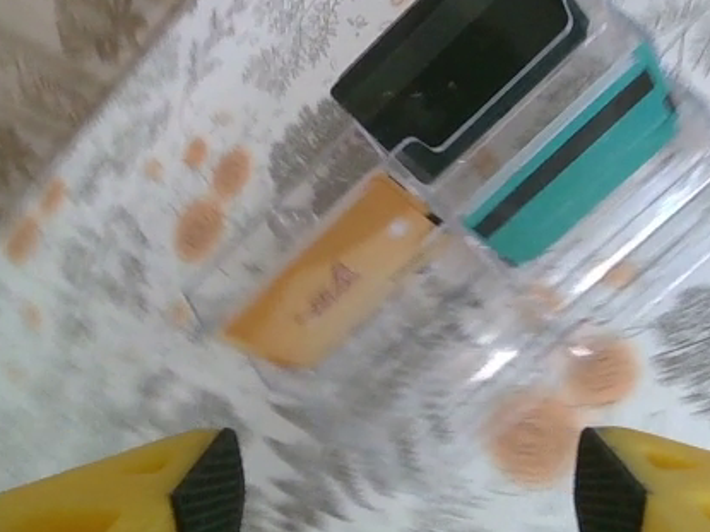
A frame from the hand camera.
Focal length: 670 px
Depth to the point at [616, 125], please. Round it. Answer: approx. 0.24 metres
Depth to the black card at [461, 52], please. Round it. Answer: approx. 0.24 metres
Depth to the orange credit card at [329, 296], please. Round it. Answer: approx. 0.27 metres
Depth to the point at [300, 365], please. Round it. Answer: approx. 0.29 metres
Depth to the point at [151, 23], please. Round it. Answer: approx. 0.52 metres
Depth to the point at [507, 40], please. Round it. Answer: approx. 0.24 metres
